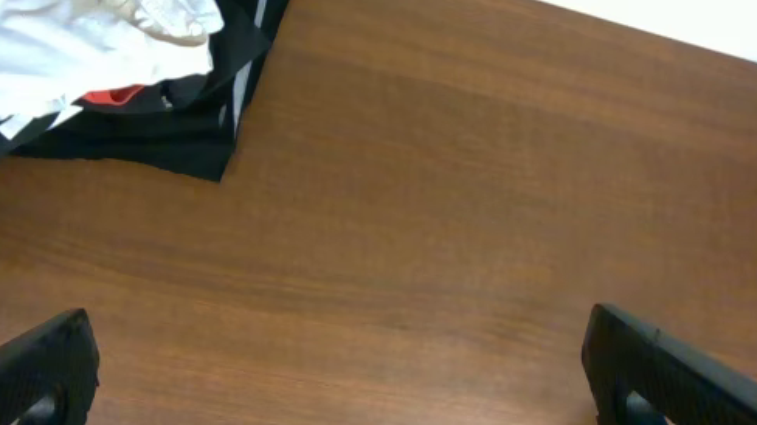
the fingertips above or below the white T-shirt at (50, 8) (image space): below
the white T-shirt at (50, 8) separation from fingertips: 0.41 metres
